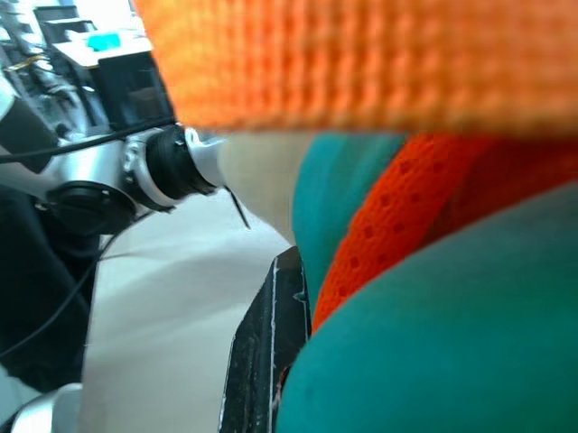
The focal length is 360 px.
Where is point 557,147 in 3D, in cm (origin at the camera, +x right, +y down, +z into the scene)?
(3.9, -1.0, 5.0)

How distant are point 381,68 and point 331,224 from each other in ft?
0.097

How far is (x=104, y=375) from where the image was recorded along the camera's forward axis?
0.909 feet

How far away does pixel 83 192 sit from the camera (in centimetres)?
27.3

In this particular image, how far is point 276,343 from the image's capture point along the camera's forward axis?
62 millimetres

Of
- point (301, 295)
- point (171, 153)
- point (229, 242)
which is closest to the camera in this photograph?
point (301, 295)

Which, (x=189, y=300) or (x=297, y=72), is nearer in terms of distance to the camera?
(x=297, y=72)

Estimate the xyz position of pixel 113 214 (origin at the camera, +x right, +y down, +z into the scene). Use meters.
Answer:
(-0.138, -0.002, 0.286)

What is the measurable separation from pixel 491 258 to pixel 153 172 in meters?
0.268

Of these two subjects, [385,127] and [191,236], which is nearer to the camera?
[385,127]

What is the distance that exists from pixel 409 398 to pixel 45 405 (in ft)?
0.995

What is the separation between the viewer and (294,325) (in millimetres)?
65

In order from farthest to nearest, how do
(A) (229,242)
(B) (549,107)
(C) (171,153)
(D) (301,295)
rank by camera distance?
1. (A) (229,242)
2. (C) (171,153)
3. (D) (301,295)
4. (B) (549,107)

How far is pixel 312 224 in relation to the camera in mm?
67

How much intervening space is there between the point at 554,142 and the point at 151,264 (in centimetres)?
37.3

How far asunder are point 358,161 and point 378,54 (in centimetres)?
2.2

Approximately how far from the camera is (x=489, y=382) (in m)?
0.043

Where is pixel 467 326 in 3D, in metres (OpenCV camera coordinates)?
(0.024, 0.014, 0.045)

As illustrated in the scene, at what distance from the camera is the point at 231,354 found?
0.223 ft

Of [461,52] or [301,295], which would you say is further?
[301,295]

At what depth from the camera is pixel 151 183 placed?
0.282 metres

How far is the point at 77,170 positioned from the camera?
27.5 cm

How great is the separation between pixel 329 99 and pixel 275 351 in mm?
42
